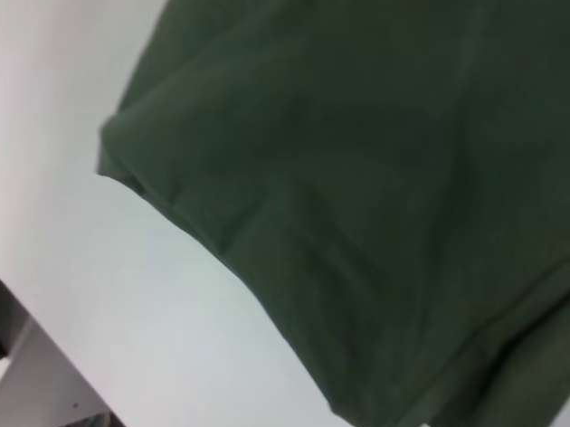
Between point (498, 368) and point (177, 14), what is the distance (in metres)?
0.248

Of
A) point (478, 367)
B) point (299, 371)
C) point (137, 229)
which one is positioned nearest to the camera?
point (478, 367)

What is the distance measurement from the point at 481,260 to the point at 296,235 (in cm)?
8.7

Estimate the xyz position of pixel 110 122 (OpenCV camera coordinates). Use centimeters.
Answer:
(-10.3, -5.4, 32.7)

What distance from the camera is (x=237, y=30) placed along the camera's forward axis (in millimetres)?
295

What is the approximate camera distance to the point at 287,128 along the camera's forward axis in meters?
0.275

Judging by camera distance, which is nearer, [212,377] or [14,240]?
[212,377]

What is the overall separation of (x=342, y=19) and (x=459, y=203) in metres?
0.106

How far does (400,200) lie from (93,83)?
21.1cm

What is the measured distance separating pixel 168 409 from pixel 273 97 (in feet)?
0.584

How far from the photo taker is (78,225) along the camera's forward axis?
1.127 ft

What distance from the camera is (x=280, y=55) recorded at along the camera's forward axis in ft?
0.916

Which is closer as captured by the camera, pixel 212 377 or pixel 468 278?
pixel 468 278

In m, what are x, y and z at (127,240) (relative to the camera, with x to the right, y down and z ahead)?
(-0.093, 0.016, 0.324)

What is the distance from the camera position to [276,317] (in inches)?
10.67

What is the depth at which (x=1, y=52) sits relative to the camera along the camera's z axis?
391 millimetres

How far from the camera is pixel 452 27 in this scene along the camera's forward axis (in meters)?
0.241

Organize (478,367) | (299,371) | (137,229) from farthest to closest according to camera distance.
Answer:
(137,229) → (299,371) → (478,367)

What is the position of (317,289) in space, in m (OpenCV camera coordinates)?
(0.015, 0.036, 0.263)

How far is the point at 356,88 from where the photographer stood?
10.23 inches

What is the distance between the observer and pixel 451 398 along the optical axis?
0.232 metres

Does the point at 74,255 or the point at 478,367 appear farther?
the point at 74,255

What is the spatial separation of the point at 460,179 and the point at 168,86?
0.559ft
